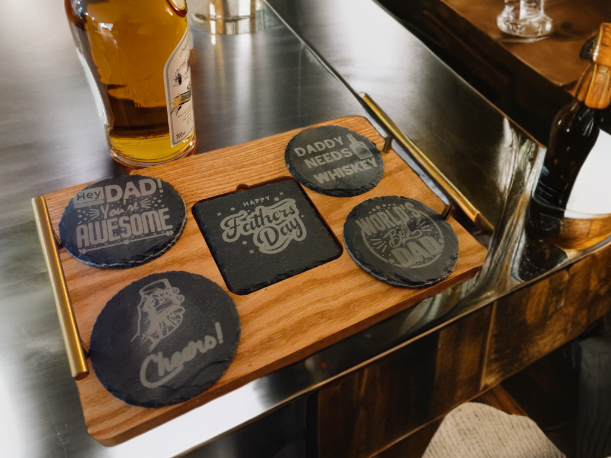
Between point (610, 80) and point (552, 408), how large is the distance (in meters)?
0.59

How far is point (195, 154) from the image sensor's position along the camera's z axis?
661 millimetres

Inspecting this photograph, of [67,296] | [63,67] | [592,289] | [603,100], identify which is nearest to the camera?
[67,296]

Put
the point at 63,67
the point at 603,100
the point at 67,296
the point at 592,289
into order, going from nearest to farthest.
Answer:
the point at 67,296, the point at 603,100, the point at 592,289, the point at 63,67

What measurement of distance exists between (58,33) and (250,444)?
2.41ft

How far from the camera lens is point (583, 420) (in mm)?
853

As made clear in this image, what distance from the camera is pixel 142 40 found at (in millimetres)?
562

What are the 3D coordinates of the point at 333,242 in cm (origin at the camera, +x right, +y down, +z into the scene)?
(3, 1, 56)

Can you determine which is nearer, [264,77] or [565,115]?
[565,115]

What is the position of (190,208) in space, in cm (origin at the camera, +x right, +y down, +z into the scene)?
(-13, -2, 58)

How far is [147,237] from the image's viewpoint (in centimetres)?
53

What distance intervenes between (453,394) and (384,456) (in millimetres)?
227

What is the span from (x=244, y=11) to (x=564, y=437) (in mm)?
910

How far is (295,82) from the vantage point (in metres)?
0.83

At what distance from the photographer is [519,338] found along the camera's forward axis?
0.70 metres

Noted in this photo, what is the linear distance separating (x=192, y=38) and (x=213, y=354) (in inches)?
23.9

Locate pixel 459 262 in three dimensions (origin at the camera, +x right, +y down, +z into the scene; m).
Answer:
(0.16, 0.04, 0.55)

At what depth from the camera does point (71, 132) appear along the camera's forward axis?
720 millimetres

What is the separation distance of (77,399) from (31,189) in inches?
11.5

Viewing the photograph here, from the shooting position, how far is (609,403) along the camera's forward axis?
830 millimetres

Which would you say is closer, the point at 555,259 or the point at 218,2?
the point at 555,259

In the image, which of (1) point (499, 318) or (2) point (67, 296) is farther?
(1) point (499, 318)

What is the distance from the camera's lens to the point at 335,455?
0.65 metres
